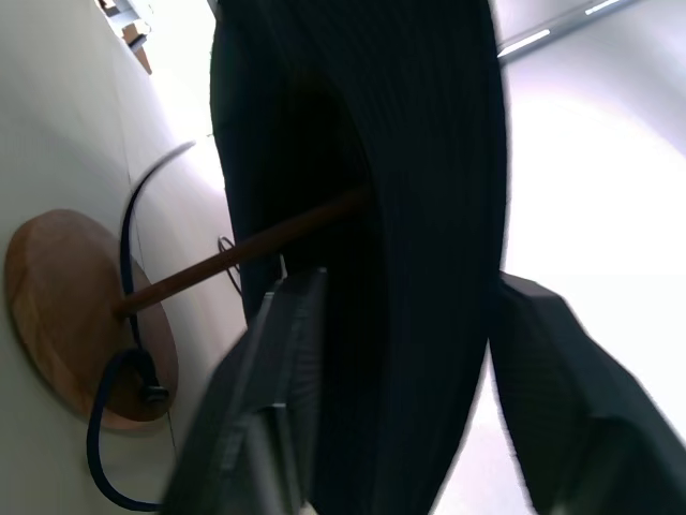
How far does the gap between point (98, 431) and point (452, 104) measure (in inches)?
8.07

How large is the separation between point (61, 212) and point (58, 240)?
0.03m

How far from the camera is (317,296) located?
0.08 meters

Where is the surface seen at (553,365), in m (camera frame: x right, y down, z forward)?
(0.034, 0.017, 0.066)

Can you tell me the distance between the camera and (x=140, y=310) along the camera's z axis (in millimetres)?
253

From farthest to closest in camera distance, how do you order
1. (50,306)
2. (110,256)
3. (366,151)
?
(110,256) > (50,306) > (366,151)

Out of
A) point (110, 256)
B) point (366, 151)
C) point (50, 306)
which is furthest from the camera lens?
point (110, 256)

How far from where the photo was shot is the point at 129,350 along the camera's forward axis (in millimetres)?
241

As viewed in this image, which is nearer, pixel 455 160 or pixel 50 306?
pixel 455 160

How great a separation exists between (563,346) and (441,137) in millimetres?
42

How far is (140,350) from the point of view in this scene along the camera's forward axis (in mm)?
249

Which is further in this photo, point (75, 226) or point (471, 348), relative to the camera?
point (75, 226)

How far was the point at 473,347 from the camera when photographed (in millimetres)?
85

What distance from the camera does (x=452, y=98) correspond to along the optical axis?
0.255 feet

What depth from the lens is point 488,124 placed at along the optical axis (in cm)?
7.6

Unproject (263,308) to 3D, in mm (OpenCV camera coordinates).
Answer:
(-13, 9, 76)

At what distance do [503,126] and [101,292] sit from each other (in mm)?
248

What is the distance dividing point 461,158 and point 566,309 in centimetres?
3.3

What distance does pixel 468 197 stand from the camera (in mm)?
79

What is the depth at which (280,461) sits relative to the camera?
0.207 ft

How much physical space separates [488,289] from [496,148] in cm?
2.6

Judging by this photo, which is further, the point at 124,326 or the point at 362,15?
the point at 124,326

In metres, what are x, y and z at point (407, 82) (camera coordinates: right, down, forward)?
(0.014, -0.034, 0.082)
